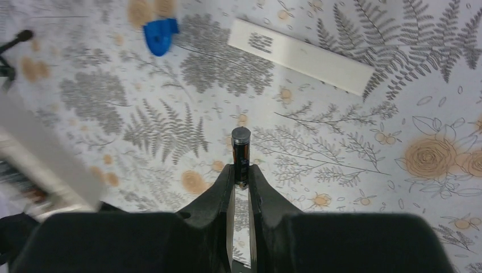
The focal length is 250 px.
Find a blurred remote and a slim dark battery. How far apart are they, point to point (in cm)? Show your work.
Blurred remote: pixel (48, 165), depth ≈ 11.9 cm
Slim dark battery: pixel (241, 149), depth ≈ 12.9 cm
Gap across the image ≈ 9.5 cm
Depth gap = 12.9 - 11.9 = 1.0 cm
Straight-line distance = √(gap across the image² + depth gap²) = √(9.5² + 1.0²) = 9.6 cm
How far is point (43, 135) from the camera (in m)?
0.12
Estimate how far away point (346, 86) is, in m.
0.24
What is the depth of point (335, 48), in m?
0.24
